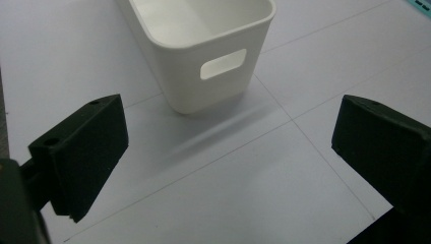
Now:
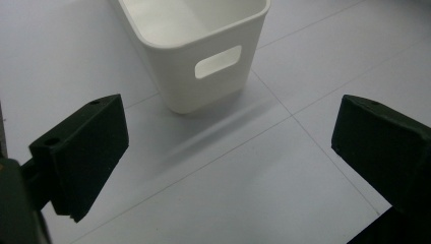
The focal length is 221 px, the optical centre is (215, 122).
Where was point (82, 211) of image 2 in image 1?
on the gripper
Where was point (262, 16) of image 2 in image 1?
[268, 22]
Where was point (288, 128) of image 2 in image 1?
[288, 132]
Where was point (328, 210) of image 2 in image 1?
[326, 214]
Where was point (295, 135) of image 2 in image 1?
[294, 139]
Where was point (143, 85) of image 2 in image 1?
[147, 85]
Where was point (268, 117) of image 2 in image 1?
[269, 120]
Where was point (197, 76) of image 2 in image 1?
[202, 77]
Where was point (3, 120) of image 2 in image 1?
[6, 114]
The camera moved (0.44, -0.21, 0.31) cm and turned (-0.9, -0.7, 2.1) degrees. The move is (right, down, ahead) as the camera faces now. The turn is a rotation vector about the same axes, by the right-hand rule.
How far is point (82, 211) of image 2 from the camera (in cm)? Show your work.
Match in image 1: it moves with the camera, so can't triangulate
Depth ≈ 6.7 cm
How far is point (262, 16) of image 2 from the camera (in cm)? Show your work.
Match in image 1: (268, 22)
Lens distortion: small
Without the rotation = (268, 22) rotated by (0.9, 0.7, -2.1) degrees = (267, 16)
Shift in x = 267 - 262 = 5 px, too small to triangulate
Depth ≈ 15.2 cm
